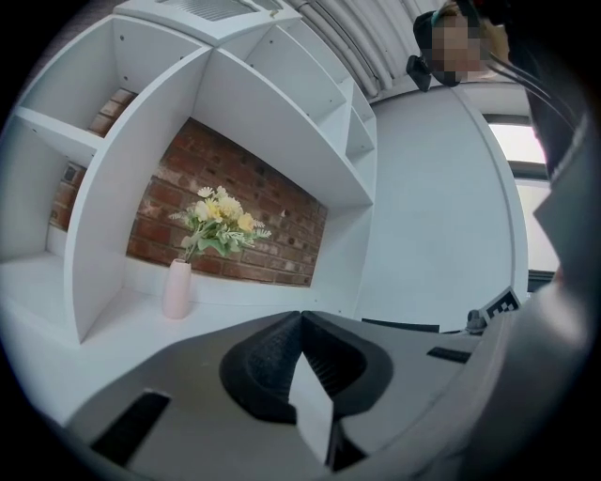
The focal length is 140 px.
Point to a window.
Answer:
(520,146)

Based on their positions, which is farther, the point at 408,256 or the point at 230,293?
the point at 408,256

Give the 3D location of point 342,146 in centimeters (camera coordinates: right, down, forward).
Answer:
(13.0, -28.0, 37.3)

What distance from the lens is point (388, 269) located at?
71.9 centimetres

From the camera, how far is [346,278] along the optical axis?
556mm

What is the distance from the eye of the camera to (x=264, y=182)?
0.550 metres

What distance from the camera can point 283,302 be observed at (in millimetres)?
532

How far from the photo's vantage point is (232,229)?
273 mm

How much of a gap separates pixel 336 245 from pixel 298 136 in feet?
1.526

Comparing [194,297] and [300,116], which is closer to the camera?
[300,116]

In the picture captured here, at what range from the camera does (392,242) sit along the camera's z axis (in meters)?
0.740

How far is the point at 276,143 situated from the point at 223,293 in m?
0.471

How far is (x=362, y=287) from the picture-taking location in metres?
0.792

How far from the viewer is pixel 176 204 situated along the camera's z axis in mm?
344

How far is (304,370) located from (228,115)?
601 millimetres

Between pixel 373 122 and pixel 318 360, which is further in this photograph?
pixel 373 122

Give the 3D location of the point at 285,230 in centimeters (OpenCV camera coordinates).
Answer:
(-6.5, -3.7, 64.4)

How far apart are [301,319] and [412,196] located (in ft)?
3.208
